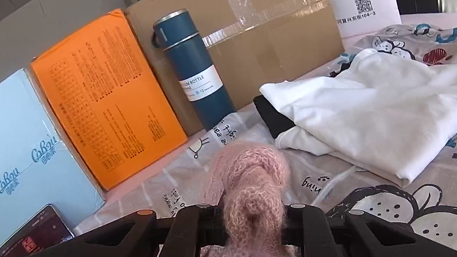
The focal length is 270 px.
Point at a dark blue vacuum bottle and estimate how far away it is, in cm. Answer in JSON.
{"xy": [178, 36], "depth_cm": 37.5}
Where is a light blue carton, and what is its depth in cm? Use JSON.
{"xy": [23, 165], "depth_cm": 30.3}
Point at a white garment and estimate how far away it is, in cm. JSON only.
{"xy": [389, 112], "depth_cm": 25.9}
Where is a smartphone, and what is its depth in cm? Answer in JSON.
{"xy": [44, 230], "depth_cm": 31.0}
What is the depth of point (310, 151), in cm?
28.5
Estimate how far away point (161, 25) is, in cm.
36.5
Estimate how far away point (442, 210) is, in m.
0.15
